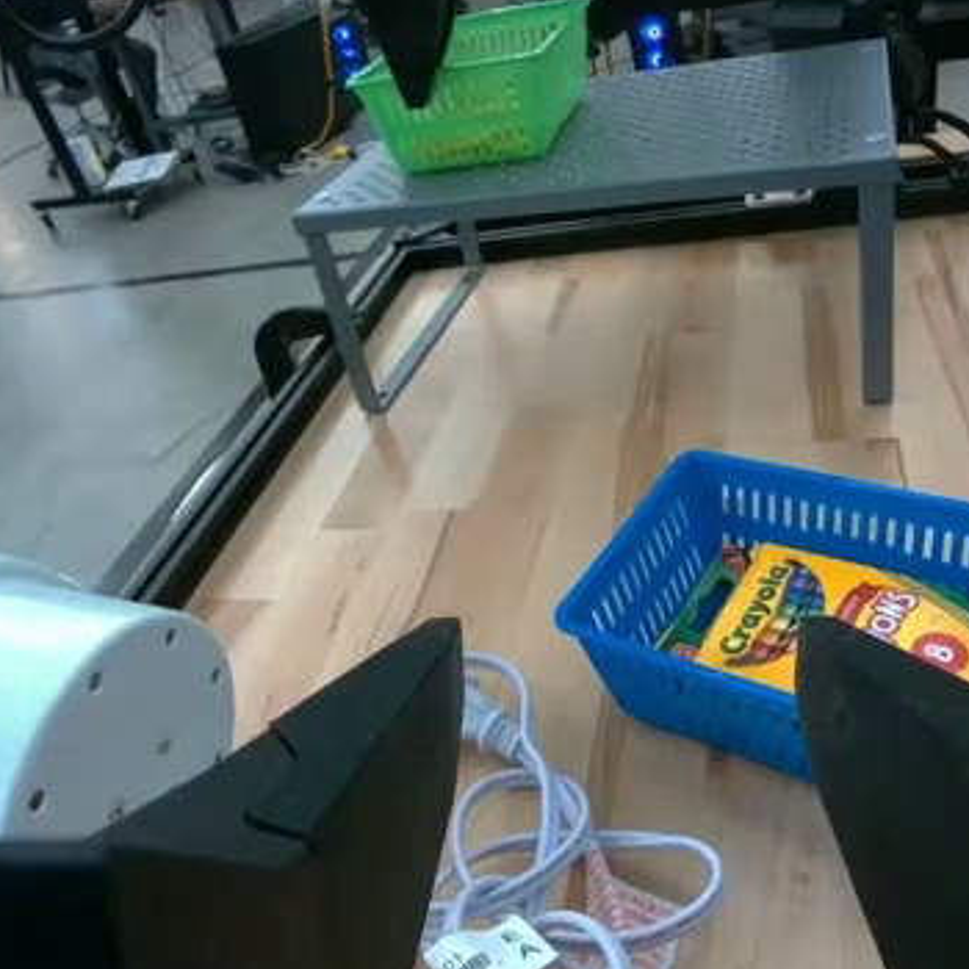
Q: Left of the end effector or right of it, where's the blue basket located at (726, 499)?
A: right
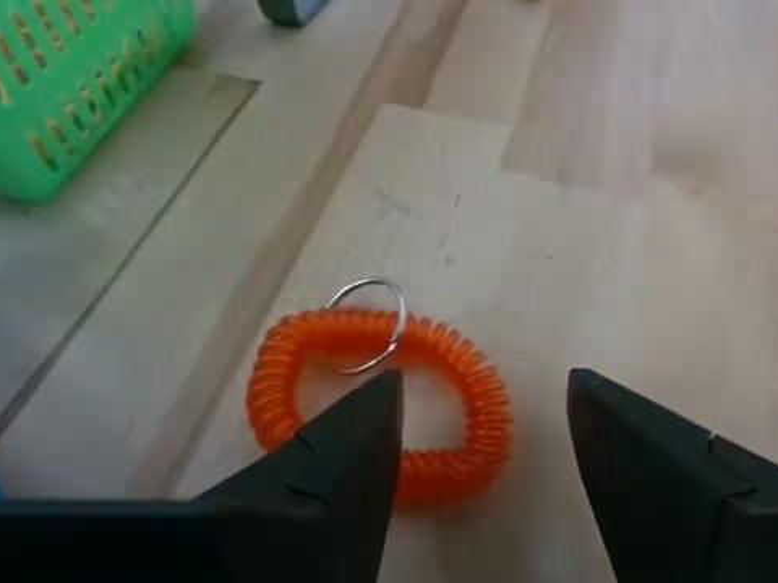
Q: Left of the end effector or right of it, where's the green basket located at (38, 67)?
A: left
